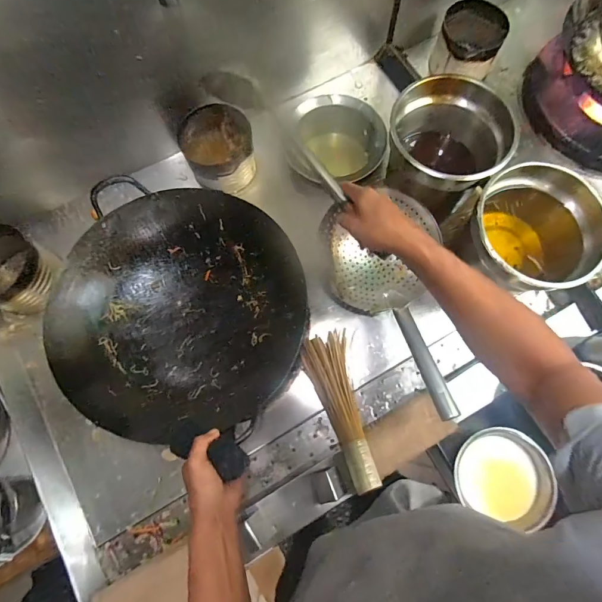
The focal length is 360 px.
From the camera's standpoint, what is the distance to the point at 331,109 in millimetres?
860

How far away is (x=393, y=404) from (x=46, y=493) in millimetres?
675

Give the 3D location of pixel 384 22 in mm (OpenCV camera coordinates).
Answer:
(207, -687, 899)

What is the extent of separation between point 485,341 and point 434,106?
1.715 feet

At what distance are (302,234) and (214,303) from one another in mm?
314

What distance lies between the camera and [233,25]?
893 millimetres

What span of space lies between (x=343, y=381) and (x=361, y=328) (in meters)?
0.13

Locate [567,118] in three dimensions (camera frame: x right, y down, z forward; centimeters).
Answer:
(62.1, -42.4, 82.6)

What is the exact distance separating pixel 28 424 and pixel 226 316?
1.424ft

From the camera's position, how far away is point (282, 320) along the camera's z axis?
2.257ft

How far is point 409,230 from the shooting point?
18.26 inches

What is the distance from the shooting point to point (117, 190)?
0.89 m

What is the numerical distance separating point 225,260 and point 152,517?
1.675 ft

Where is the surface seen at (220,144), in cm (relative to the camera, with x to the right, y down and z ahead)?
(-17.7, -34.8, 82.7)

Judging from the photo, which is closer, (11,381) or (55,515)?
(55,515)

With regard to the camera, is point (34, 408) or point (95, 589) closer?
point (95, 589)

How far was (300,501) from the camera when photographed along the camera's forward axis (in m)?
0.67

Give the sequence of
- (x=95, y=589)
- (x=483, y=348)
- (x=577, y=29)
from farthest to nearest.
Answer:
1. (x=577, y=29)
2. (x=95, y=589)
3. (x=483, y=348)

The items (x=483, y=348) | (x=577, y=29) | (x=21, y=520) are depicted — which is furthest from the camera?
(x=577, y=29)

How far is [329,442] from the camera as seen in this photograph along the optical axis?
725 millimetres

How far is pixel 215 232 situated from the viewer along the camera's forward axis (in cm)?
73.5

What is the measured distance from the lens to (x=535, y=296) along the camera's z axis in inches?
31.12

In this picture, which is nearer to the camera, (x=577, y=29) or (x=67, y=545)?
(x=67, y=545)
